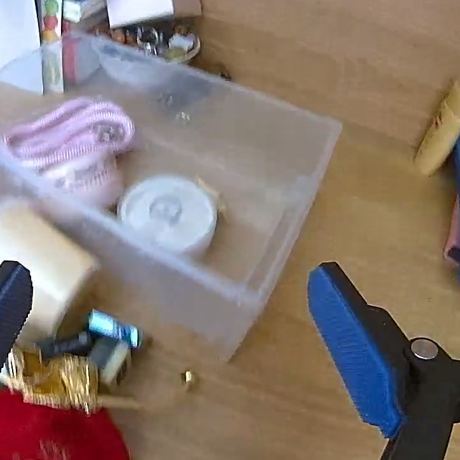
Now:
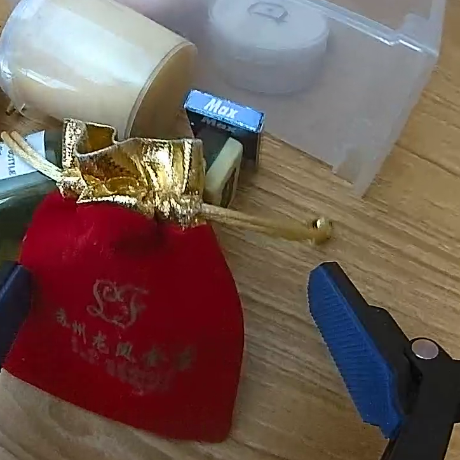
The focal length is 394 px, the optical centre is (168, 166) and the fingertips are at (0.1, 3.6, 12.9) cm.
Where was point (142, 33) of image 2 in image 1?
[65, 258]
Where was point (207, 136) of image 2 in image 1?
[103, 342]
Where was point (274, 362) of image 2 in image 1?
out of view
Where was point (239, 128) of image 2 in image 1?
[124, 339]
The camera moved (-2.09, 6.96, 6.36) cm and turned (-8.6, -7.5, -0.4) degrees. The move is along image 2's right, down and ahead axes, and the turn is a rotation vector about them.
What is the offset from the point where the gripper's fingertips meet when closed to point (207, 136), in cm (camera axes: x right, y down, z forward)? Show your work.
Match in image 1: (103, 342)
Lens distortion: too large to triangulate
Estimated depth ≈ 13.7 cm
Right of the camera = (x − centre x) × depth ÷ focal length = (207 − 168) × 13.7 ÷ 394 = 1.4 cm
Down from the camera = (y − centre y) × depth ÷ focal length = (136 − 166) × 13.7 ÷ 394 = -1.0 cm
Offset = (right, down, depth) − fingertips = (1.4, -1.0, 13.7) − (0.1, 3.6, 12.9) = (1.3, -4.6, 0.8) cm
Would the fingertips close on that exact spot? no
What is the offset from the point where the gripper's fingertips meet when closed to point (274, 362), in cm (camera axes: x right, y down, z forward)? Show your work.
Match in image 1: out of view, so can't triangulate
Estimated depth ≈ 11.8 cm
Right of the camera ≈ 3.6 cm
Down from the camera ≈ 6.6 cm
Offset = (right, down, depth) − fingertips = (3.6, 6.6, 11.8) − (0.1, 3.6, 12.9) = (3.5, 3.0, -1.1) cm
Would the fingertips close on that exact spot? no
